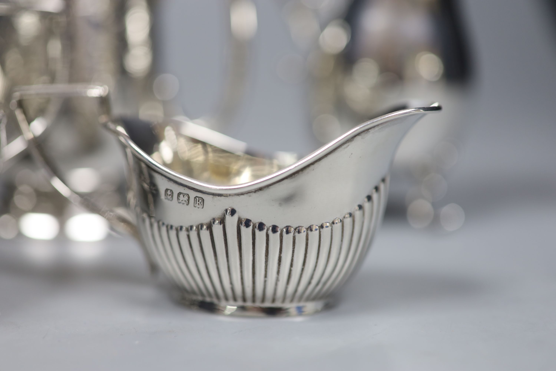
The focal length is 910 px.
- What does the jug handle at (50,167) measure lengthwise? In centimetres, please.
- 6.9 centimeters
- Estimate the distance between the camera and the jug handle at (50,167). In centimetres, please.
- 29.2 centimeters
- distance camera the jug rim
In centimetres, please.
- 25.8 centimeters
